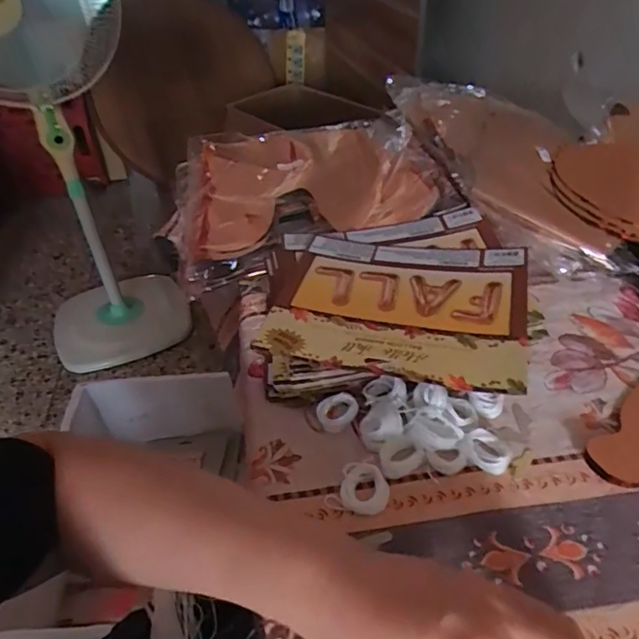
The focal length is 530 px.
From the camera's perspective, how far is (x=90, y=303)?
4.974ft

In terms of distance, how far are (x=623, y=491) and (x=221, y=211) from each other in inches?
16.79

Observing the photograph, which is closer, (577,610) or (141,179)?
(577,610)

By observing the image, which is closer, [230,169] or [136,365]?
[230,169]

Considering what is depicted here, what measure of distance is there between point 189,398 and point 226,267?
1.875 ft

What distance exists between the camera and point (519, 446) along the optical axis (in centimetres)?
36.4

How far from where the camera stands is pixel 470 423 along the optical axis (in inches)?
14.33

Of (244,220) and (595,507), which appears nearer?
(595,507)

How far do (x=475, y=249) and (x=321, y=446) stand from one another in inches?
8.85

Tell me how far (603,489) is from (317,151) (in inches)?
18.93

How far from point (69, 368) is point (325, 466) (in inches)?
47.89

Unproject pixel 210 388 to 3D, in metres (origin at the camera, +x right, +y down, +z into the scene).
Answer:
(-0.208, 0.133, 1.020)

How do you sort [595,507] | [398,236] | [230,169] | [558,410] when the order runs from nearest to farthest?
1. [595,507]
2. [558,410]
3. [398,236]
4. [230,169]

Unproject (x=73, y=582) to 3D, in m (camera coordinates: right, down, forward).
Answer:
(-0.408, 0.436, 0.886)

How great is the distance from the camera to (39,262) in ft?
5.425

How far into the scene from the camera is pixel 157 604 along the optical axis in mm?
462

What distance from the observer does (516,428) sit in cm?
37.7

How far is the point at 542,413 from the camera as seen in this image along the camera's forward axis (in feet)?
1.256

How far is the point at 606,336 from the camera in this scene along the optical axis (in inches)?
17.35

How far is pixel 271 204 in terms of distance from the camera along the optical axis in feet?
1.901

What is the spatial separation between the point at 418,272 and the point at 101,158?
1751 mm

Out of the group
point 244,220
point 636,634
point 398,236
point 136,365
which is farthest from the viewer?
point 136,365

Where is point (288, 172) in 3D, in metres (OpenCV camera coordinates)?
(-0.035, -0.167, 0.601)
